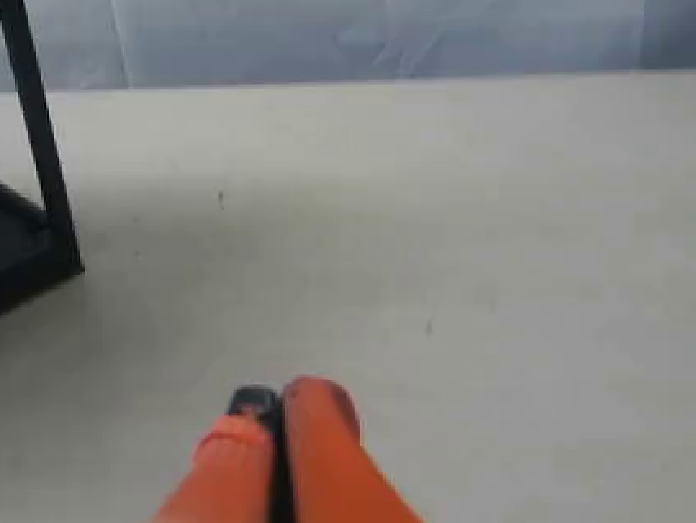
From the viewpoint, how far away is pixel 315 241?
46.9 cm

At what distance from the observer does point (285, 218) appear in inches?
19.25

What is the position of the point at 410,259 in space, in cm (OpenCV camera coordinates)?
(3.4, -0.1, 45.2)

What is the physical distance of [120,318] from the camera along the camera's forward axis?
414 millimetres

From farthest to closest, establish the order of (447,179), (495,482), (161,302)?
(447,179) → (161,302) → (495,482)

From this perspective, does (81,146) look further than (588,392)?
Yes

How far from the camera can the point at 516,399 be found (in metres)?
0.369

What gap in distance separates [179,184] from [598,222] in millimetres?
261

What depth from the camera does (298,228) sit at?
0.480 meters

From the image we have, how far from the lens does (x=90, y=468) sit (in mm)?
337

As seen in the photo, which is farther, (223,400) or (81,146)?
(81,146)

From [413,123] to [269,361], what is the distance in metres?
0.262

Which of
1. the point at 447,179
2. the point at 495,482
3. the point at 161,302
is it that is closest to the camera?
the point at 495,482

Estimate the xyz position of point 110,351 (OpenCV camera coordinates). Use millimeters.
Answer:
(-118, 45, 395)

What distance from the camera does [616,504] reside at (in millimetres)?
325

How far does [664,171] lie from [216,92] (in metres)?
0.333

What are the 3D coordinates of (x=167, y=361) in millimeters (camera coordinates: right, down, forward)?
(-87, 48, 388)

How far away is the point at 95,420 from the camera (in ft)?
1.174

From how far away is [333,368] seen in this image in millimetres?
384

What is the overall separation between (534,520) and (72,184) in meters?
0.362

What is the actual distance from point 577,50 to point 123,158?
0.391m

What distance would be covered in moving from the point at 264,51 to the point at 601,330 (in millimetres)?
416
